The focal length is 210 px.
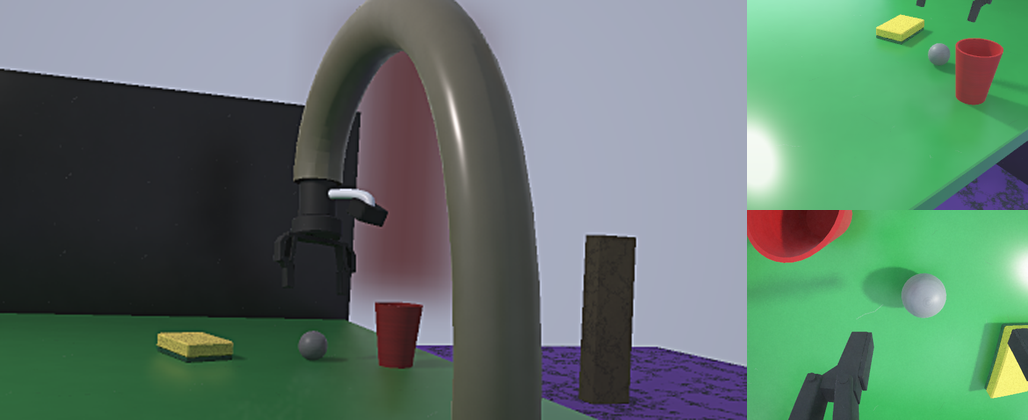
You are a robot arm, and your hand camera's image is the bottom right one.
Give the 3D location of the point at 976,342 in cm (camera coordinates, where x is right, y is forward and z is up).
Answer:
(10.3, 22.2, -3.3)

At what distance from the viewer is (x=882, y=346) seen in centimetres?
22.0

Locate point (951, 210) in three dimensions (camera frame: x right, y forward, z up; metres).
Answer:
(0.058, 0.169, 0.098)

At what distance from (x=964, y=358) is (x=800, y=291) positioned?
0.650 ft

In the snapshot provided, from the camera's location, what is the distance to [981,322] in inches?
8.37

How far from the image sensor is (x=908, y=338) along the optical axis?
0.713 feet

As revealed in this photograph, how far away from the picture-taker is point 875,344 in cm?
21.9

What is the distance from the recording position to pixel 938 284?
16.4 cm

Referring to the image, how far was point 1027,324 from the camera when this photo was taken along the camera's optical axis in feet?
0.687

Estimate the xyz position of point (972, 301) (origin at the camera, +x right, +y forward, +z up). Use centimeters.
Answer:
(8.9, 20.3, 1.4)

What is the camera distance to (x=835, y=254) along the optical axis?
0.602ft

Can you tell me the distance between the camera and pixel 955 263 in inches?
7.41

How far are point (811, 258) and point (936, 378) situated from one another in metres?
0.196

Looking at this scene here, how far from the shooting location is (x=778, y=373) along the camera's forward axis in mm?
234
